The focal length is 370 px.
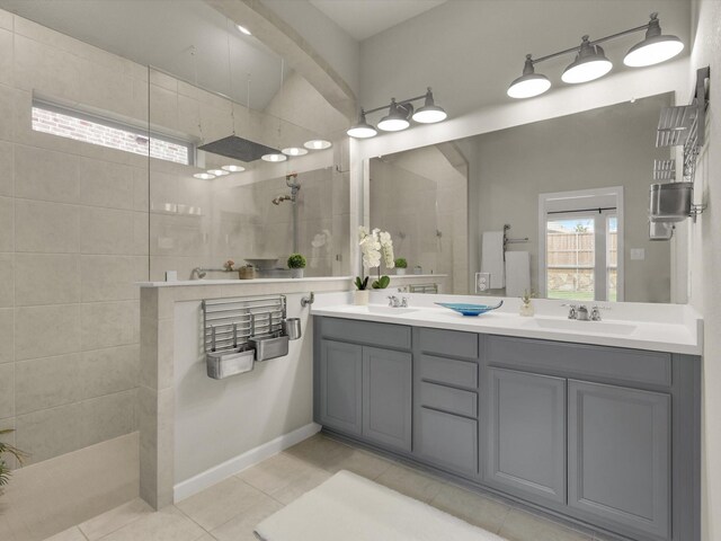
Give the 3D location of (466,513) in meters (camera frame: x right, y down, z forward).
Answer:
(0.54, 1.23, 1.90)

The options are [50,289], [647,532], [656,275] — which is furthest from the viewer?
[50,289]

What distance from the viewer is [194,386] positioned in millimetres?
2102

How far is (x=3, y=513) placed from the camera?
6.29ft

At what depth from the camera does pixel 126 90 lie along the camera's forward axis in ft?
9.24

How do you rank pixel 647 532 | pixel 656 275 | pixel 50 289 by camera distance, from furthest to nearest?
pixel 50 289, pixel 656 275, pixel 647 532

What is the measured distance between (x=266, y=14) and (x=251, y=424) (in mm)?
2741

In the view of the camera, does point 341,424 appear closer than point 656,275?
No

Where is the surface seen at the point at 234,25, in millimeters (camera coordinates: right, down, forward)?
(-979, -1909, 2920)

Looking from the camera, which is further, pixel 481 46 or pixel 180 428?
pixel 481 46

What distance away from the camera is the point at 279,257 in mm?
2801

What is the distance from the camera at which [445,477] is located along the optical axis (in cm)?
220

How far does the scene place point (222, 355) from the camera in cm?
209

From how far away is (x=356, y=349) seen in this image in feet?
8.38

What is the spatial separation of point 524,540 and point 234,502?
1456mm

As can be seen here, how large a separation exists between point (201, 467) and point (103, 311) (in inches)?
54.7

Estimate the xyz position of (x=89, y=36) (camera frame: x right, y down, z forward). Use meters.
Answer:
(-1.84, -1.59, 2.55)

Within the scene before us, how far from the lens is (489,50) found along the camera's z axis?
262cm

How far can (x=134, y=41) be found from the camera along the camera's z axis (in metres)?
2.70

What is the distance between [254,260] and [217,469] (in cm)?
131

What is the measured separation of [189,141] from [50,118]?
1013 mm

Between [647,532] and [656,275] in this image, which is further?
[656,275]

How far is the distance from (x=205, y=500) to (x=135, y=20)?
3.18 meters
